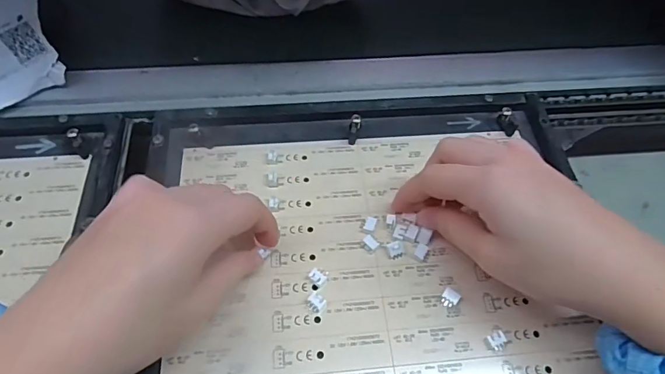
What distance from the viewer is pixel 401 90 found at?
34.7cm

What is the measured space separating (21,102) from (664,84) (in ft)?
1.718

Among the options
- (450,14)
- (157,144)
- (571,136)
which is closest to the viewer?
(157,144)

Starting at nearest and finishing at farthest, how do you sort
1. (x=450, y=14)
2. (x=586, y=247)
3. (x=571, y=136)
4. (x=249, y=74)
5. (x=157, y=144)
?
(x=586, y=247) → (x=157, y=144) → (x=249, y=74) → (x=571, y=136) → (x=450, y=14)

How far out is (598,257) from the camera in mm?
206

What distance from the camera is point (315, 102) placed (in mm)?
337

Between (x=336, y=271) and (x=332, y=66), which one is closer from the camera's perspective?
(x=336, y=271)

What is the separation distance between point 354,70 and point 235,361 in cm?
24.1

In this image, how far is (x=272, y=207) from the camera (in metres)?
0.294

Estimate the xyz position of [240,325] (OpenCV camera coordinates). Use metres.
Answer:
(-0.055, 0.083, 0.256)

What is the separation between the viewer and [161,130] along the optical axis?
0.319 m

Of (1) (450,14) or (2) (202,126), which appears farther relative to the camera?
(1) (450,14)

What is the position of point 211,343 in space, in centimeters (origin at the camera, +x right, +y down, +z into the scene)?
(-7.0, 9.1, 25.0)

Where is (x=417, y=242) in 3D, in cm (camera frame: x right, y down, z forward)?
(5.6, 3.6, 28.3)

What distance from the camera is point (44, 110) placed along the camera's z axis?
1.077 feet

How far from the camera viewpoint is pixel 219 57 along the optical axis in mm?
376

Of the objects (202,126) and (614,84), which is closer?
(202,126)

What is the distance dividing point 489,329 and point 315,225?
127 millimetres

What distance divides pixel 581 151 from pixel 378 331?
0.318 m

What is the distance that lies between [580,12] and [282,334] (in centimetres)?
44.4

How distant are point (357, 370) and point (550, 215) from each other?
0.134m

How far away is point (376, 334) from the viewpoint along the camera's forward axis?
256 mm

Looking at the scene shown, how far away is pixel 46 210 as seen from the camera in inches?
11.39
